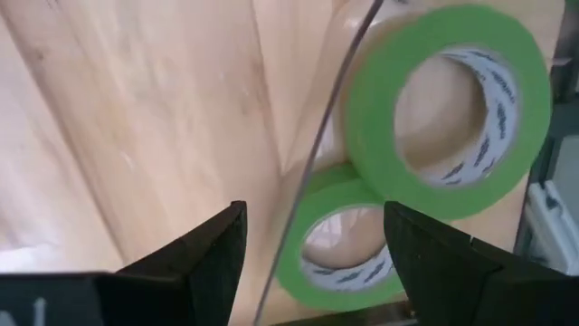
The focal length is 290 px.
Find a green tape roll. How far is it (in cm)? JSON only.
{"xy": [467, 33], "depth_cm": 15.4}
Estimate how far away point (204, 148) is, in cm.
20.2
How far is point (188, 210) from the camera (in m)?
0.22
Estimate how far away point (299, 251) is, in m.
0.21
